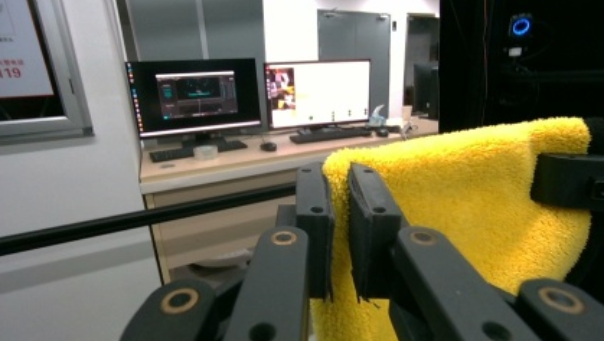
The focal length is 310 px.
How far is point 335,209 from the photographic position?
10.0 cm

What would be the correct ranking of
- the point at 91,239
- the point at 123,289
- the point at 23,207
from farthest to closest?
the point at 123,289 → the point at 91,239 → the point at 23,207

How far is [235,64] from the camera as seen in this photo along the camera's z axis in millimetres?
1565

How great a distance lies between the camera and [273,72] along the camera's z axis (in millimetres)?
1598

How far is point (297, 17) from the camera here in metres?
4.062

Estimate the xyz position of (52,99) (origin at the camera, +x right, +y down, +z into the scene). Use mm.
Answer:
(-765, -217, 947)

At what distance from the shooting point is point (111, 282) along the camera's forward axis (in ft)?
3.806

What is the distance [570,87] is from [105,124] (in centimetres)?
168.5

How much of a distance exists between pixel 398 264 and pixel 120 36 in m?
1.714

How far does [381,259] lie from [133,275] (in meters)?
1.351

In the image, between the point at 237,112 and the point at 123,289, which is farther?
the point at 237,112

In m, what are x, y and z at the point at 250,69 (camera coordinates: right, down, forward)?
(-0.267, -0.520, 1.604)

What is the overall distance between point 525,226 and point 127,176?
3.915ft

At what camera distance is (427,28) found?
5.206m

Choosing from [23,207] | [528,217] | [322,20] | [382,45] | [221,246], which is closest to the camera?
[528,217]

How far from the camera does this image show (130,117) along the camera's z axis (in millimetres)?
1249

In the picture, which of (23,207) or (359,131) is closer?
(23,207)

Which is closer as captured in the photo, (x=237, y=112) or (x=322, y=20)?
(x=237, y=112)

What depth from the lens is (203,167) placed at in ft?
4.033

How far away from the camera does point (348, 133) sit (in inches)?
67.26

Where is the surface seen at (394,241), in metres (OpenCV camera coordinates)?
(0.023, 0.017, 0.077)

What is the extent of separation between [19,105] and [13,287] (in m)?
0.606

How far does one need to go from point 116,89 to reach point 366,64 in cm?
127.8
